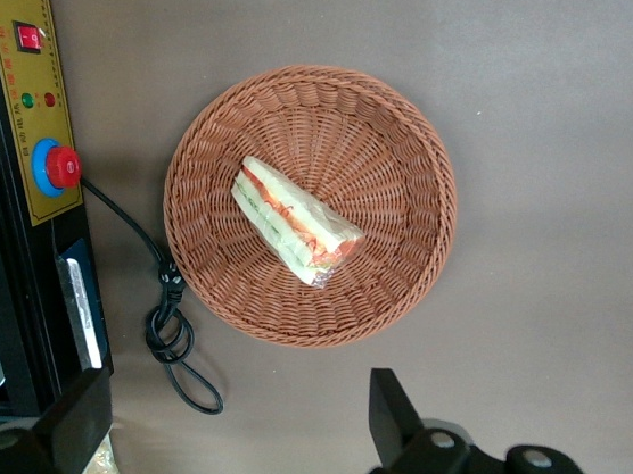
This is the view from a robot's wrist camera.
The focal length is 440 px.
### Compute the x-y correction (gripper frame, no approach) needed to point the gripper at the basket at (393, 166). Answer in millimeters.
right by 138; up by 72

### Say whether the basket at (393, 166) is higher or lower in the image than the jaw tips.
higher

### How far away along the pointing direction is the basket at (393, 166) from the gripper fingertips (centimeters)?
32.2

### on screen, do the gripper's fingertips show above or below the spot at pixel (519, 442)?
above

